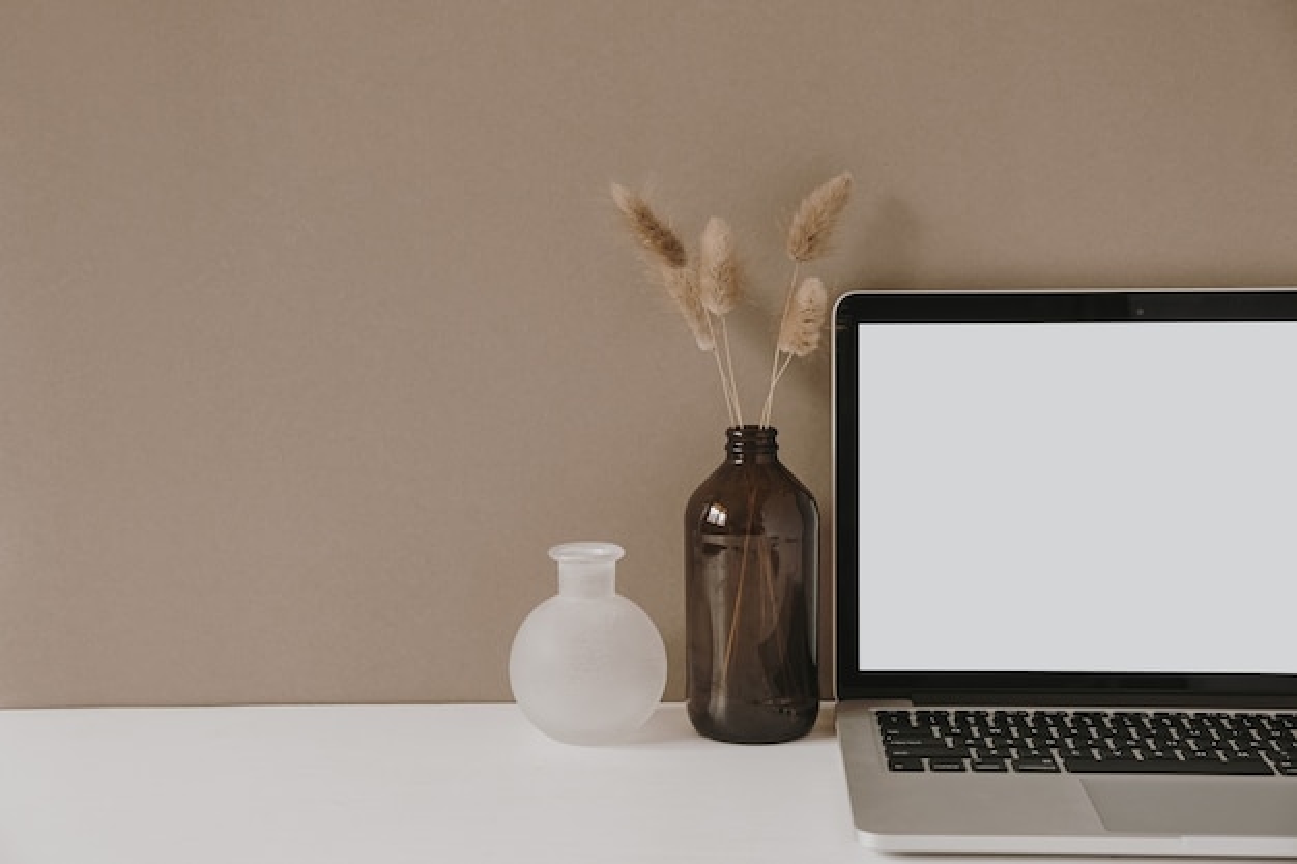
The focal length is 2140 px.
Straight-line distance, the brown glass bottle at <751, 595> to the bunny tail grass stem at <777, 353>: 0.140 m.
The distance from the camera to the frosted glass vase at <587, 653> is 1.111 m.
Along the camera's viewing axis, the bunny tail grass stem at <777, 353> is 1.184 m out.
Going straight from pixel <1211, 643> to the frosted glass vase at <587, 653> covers 0.339 m.
